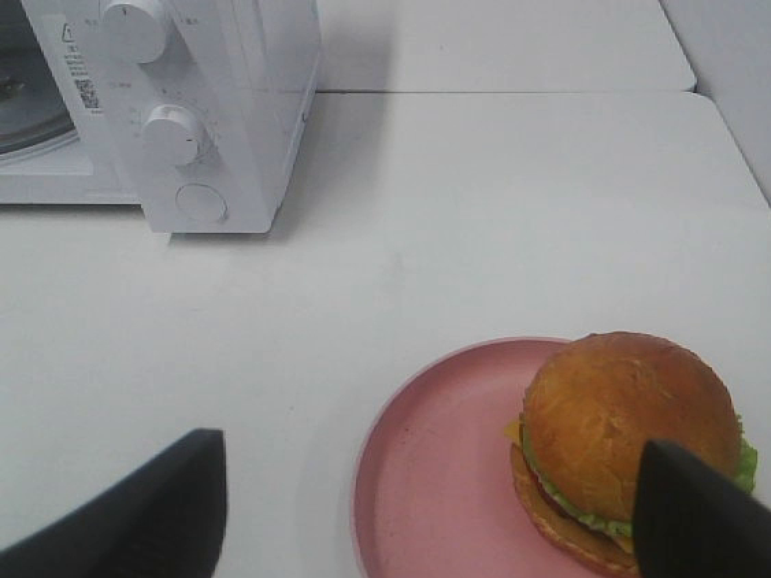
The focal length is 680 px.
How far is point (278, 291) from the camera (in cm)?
50.6
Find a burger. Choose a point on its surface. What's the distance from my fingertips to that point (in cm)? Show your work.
Where the fingertips would meet: pixel (440, 480), depth ≈ 12.0 cm
Burger: pixel (623, 426), depth ≈ 29.9 cm
Ahead = object depth - fingertip depth = 29.9 - 12.0 = 17.9 cm
Right of the fingertips ≈ 8.0 cm
Down from the fingertips ≈ 2.3 cm
Distance = √(ahead² + right² + down²) = √(17.9² + 8.0² + 2.3²) = 19.7 cm
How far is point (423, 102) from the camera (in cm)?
69.2
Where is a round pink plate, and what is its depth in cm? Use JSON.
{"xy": [438, 508], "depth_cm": 37.3}
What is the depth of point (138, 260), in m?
0.532
